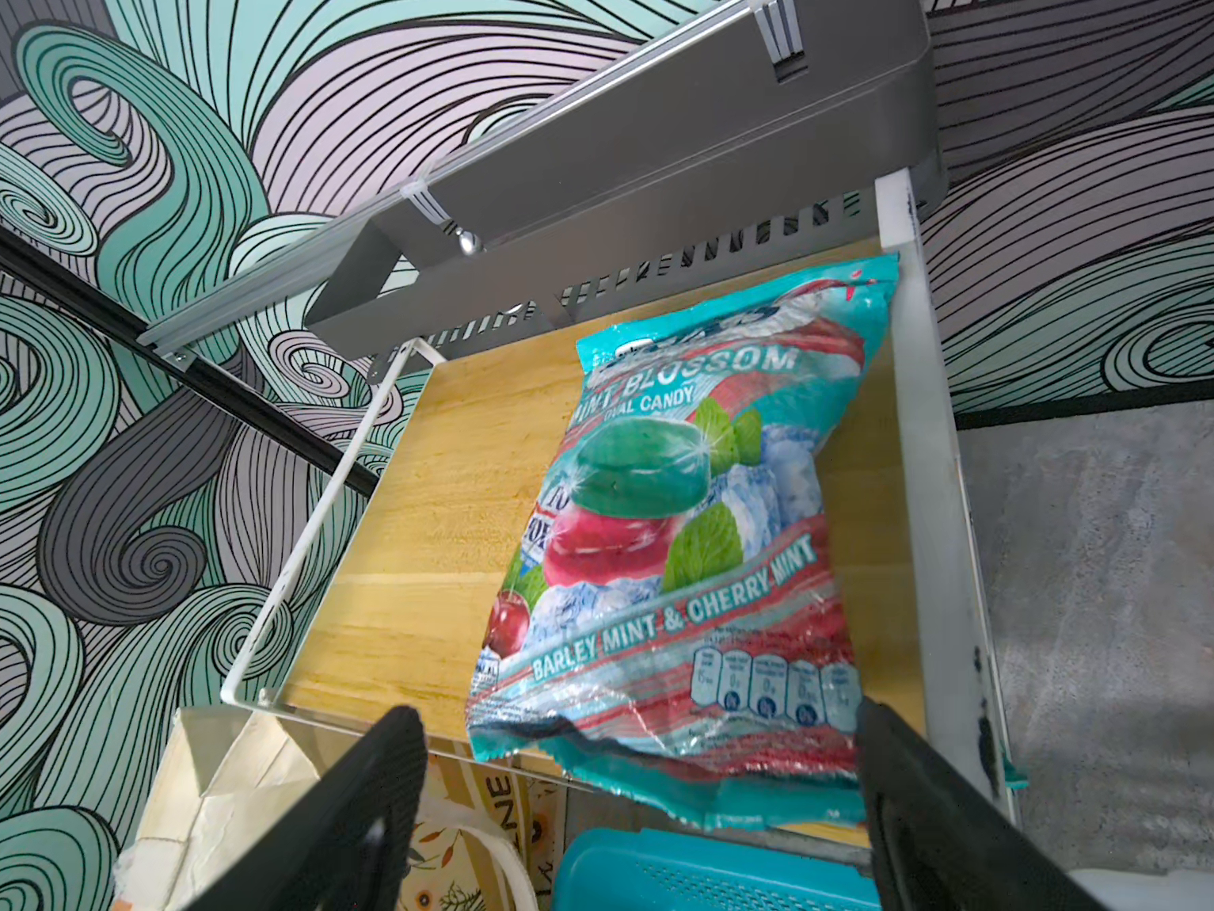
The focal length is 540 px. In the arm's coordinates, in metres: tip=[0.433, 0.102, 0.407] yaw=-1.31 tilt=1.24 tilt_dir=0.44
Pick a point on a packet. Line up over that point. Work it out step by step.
Packet: at (674, 538)
Going straight down, the gripper lands at: (708, 777)
Gap right in the image ≈ 0.000 m
Gap up in the image ≈ 0.051 m
Image right, in the arm's axes = (cos(yaw), sin(yaw)) = (cos(-1.31), sin(-1.31)) = (0.258, -0.966)
Image up, in the arm's axes = (-sin(yaw), cos(yaw)) = (0.966, 0.258)
Move = gap right * image right + gap up * image up = 0.000 * (0.258, -0.966) + 0.051 * (0.966, 0.258) = (0.049, 0.013) m
New position = tip + move = (0.433, 0.102) + (0.049, 0.013) = (0.482, 0.115) m
Length of the move = sqrt(0.049^2 + 0.013^2) = 0.051 m
Lined up to begin with (within 0.02 m)? 0.051 >= 0.02, so no
